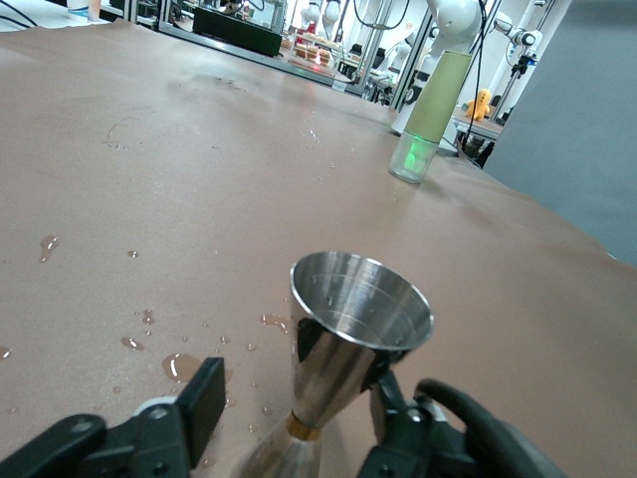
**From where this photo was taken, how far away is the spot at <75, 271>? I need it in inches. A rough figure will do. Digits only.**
10

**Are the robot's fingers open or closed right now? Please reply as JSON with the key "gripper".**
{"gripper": "open"}

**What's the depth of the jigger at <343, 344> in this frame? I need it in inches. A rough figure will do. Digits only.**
4

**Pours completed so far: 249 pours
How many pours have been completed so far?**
So far, 249 pours have been completed.

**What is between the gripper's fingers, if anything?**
A shiny metal jigger

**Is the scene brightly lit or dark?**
Brightly lit

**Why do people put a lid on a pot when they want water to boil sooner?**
A lid traps heat and steam, so the water warms up faster.

